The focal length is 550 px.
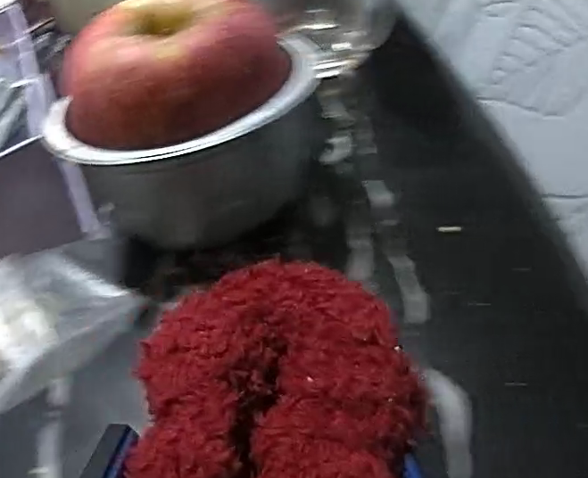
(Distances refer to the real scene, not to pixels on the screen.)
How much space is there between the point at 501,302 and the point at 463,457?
0.06 m

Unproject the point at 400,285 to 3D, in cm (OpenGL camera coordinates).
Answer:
(3.6, -1.5, -18.1)

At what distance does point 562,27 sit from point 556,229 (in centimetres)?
18.8

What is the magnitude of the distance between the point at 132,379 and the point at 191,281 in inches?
1.68

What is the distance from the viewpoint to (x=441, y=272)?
0.602 feet

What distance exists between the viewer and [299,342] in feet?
0.36

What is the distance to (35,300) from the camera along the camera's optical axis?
0.15 meters

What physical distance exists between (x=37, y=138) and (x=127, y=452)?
0.386 feet

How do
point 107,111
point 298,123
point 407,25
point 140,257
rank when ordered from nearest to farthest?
point 107,111 → point 298,123 → point 140,257 → point 407,25

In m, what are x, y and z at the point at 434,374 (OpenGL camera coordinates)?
(0.042, -0.040, -0.156)

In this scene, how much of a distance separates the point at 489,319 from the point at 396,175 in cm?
7.8

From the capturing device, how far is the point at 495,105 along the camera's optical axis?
36.7 centimetres

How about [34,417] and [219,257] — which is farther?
[219,257]

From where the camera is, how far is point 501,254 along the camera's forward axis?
0.613ft

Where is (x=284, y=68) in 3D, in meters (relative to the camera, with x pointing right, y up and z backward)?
(-0.003, 0.055, -0.171)

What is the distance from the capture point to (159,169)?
0.16 meters

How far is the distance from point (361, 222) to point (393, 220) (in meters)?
0.01

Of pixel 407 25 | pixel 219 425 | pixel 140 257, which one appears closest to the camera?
pixel 219 425

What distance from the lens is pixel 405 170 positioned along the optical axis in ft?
0.74

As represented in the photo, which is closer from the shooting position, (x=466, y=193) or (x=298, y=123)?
(x=298, y=123)

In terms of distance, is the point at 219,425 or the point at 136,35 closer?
the point at 219,425

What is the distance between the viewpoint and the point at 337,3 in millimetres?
248

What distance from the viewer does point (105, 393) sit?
16.2cm
